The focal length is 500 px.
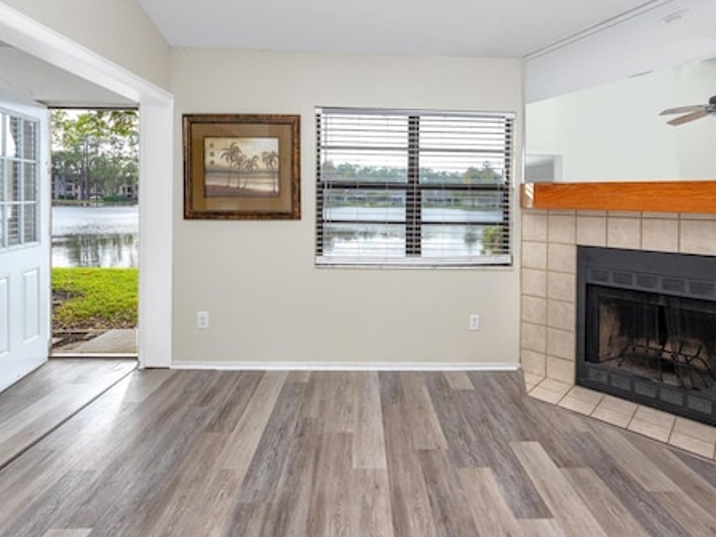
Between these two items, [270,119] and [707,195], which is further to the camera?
[270,119]

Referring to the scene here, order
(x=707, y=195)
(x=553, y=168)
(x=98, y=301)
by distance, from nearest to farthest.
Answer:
(x=707, y=195), (x=553, y=168), (x=98, y=301)

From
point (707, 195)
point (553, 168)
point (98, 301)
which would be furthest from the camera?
point (98, 301)

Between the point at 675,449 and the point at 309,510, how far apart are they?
6.17 feet

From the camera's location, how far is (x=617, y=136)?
289cm

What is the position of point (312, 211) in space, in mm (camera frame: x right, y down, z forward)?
(-333, -433, 3783)

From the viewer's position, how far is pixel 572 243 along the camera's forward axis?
3335 millimetres

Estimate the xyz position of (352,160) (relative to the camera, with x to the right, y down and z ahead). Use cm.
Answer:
(-3, -82, 376)

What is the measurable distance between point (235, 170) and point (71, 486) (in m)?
2.23

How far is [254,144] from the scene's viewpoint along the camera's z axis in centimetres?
374

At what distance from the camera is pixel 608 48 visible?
2.97 meters

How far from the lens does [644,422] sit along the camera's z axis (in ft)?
9.17

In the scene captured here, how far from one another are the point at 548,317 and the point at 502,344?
1.44ft

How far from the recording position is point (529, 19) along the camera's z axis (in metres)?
3.04

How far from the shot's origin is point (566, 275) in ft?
11.1

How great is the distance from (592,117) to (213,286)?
2.92 metres

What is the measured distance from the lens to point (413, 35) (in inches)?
132

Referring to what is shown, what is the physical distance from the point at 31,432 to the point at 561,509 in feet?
8.95

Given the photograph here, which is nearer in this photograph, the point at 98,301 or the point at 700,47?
the point at 700,47

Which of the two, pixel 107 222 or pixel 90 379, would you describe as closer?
pixel 90 379

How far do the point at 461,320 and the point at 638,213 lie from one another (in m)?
1.46

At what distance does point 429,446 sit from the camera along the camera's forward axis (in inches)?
103

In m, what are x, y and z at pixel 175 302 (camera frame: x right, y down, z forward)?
(-1.36, 0.25, 3.88)
